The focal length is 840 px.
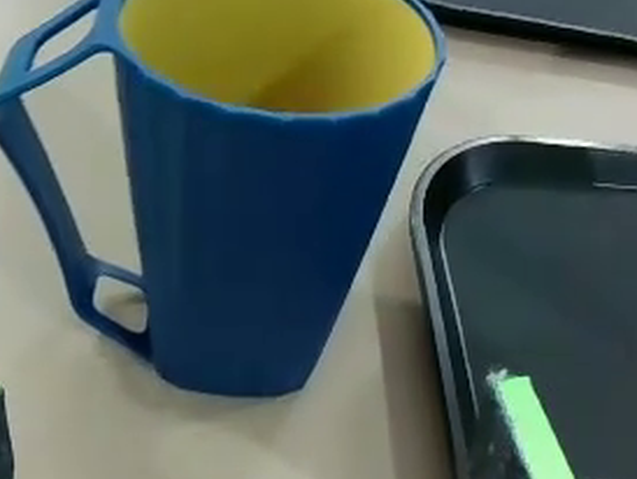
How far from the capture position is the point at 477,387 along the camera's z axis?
0.870ft

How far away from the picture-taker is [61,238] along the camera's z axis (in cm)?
22.8

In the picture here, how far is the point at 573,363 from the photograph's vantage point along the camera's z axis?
0.28 m

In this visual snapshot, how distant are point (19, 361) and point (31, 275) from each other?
36 mm

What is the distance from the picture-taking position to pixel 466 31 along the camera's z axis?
431 mm

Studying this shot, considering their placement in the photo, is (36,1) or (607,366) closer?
(607,366)

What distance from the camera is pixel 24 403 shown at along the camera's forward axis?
239 mm

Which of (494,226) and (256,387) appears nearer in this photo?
(256,387)

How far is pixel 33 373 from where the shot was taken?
0.25 meters

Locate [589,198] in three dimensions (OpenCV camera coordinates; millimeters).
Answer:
(115, -16, 343)

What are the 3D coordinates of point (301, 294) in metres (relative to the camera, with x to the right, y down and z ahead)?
(-0.004, 0.014, 0.213)

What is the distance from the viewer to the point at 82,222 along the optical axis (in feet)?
0.96

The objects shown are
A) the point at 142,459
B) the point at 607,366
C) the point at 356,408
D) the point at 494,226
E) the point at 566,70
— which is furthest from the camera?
the point at 566,70

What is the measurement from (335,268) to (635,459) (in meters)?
0.13

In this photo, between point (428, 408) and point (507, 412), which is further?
point (428, 408)

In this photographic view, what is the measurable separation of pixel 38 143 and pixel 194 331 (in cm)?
6.5

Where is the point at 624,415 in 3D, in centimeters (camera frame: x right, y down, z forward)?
(10.3, 6.0, 26.7)

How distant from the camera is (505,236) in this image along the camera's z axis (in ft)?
1.04

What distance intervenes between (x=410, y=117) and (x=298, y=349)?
86 mm

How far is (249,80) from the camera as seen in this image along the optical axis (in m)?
0.24

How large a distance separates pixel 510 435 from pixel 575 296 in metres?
0.19

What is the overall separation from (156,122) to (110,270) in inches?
4.18

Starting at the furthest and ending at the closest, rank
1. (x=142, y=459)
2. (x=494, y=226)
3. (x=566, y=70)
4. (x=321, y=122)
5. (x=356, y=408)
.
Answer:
(x=566, y=70)
(x=494, y=226)
(x=356, y=408)
(x=142, y=459)
(x=321, y=122)
